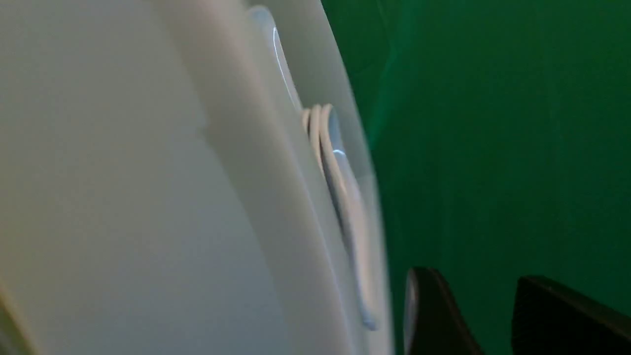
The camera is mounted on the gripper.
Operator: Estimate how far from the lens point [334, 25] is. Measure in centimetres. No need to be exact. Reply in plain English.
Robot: About 59 cm from the camera.
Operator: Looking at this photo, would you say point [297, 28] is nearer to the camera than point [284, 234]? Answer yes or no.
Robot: No.
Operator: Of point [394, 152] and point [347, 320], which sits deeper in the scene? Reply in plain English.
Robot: That's point [394, 152].
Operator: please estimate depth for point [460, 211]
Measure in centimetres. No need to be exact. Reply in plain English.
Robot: Roughly 69 cm from the viewpoint.
